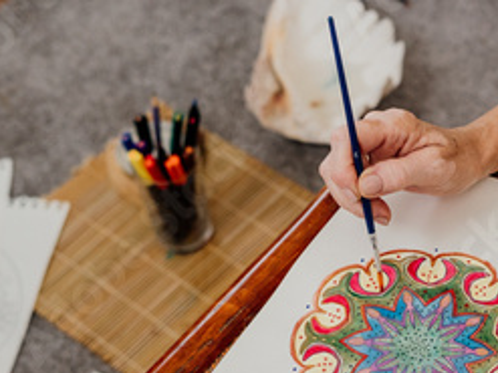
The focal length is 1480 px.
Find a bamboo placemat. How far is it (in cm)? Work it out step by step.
Pixel: (140, 269)
Edge pixels: (49, 319), (285, 178)
Size in the image = √((285 − 49)² + (319 − 178)²) = 275 px
Physical size ≈ 26.8 cm
Depth = focal length × physical size ÷ size in the image = 1480 × 26.8 ÷ 275 = 144.2 cm
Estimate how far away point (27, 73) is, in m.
1.624
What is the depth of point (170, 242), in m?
1.436
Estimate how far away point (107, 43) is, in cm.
165.3
